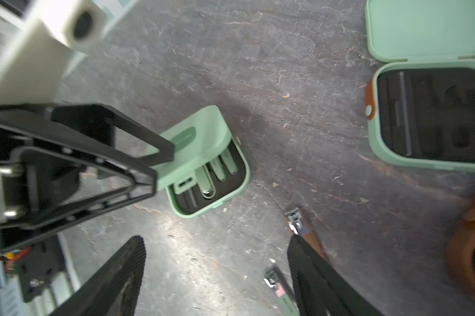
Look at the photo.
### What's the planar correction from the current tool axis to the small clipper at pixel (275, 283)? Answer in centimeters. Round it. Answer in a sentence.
Correction is 6 cm to the right and 12 cm down.

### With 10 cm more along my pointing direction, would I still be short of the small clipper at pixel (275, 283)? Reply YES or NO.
NO

